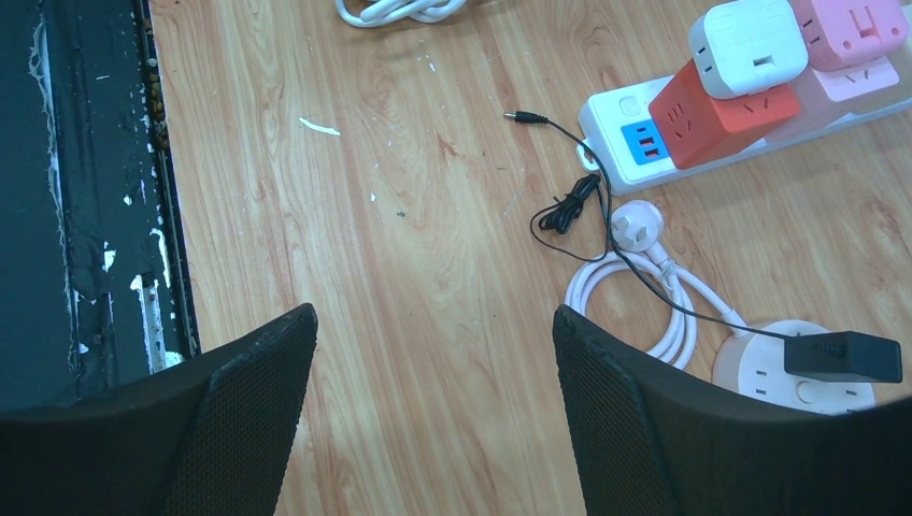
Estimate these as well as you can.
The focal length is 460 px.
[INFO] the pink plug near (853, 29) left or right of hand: Right.
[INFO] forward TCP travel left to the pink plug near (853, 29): 23 cm.
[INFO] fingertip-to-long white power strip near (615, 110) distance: 28 cm.
